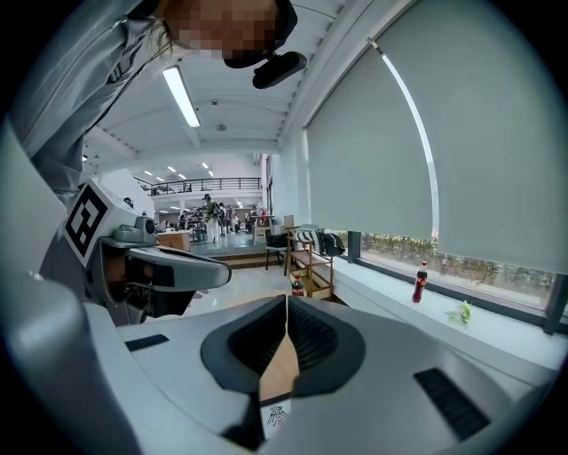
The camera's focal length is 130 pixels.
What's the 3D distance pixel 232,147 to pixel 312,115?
2.03 metres
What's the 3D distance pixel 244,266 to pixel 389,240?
2.44 metres
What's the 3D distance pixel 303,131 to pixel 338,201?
1.67 metres
